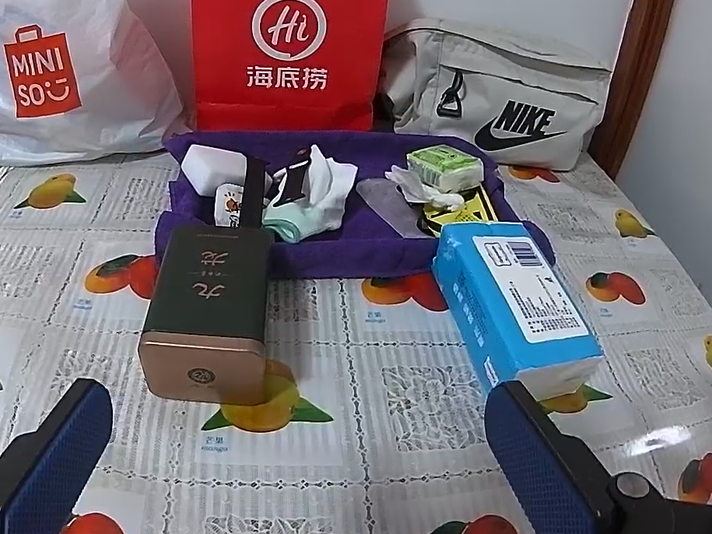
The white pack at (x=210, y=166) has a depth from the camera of 44.1 centimeters.
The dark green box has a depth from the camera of 30.2 centimeters.
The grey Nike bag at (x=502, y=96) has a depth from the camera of 55.7 centimeters.
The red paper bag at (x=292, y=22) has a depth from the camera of 50.3 centimeters.
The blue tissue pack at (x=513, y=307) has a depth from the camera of 32.9 centimeters.
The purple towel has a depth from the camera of 40.3 centimeters.
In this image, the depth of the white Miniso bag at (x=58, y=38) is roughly 40.7 centimeters.
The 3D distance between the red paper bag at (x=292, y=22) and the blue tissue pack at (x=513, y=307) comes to 38.7 centimeters.
